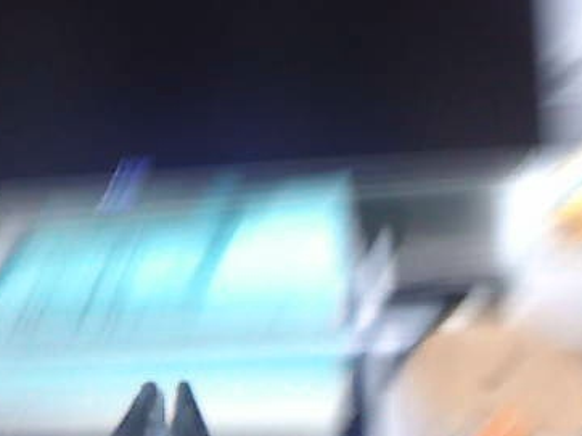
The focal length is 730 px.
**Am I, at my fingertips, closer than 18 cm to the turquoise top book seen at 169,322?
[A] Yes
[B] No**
[B]

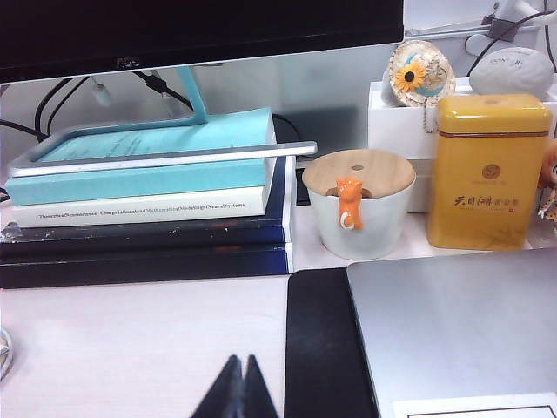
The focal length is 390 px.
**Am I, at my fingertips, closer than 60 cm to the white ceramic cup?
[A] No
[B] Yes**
[B]

